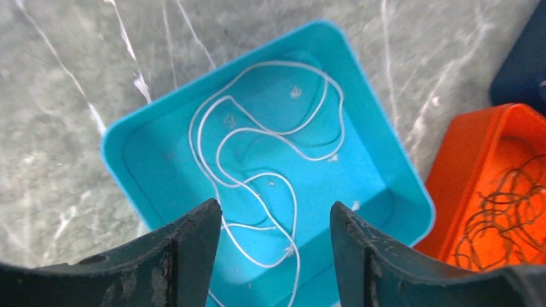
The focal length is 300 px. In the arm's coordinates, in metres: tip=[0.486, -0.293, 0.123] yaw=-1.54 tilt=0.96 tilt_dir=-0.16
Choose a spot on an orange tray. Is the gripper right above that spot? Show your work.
Orange tray: at (495, 136)
Where the gripper would land: (245, 196)
Offset right in the picture ≈ 0.201 m
Offset up in the picture ≈ 0.052 m
Picture right, in the arm's axes = (cos(yaw), sin(yaw)) = (cos(-1.54), sin(-1.54)) = (0.031, -1.000)
Picture up, in the arm's axes = (-sin(yaw), cos(yaw)) = (1.000, 0.031)
Move = offset right * picture right + offset up * picture up = 0.201 * (0.031, -1.000) + 0.052 * (1.000, 0.031) = (0.058, -0.199) m
New position = tip + move = (0.486, -0.293) + (0.058, -0.199) = (0.544, -0.492) m
Length of the move = sqrt(0.058^2 + (-0.199)^2) = 0.207 m
Lined up (within 0.02 m)? 0.207 >= 0.02, so no
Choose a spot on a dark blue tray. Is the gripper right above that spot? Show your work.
Dark blue tray: at (540, 76)
Where the gripper would land: (245, 196)
Offset right in the picture ≈ 0.261 m
Offset up in the picture ≈ 0.111 m
Picture right, in the arm's axes = (cos(yaw), sin(yaw)) = (cos(-1.54), sin(-1.54)) = (0.031, -1.000)
Picture up, in the arm's axes = (-sin(yaw), cos(yaw)) = (1.000, 0.031)
Move = offset right * picture right + offset up * picture up = 0.261 * (0.031, -1.000) + 0.111 * (1.000, 0.031) = (0.119, -0.258) m
New position = tip + move = (0.486, -0.293) + (0.119, -0.258) = (0.605, -0.551) m
Length of the move = sqrt(0.119^2 + (-0.258)^2) = 0.284 m
Lined up (within 0.02 m)? 0.284 >= 0.02, so no
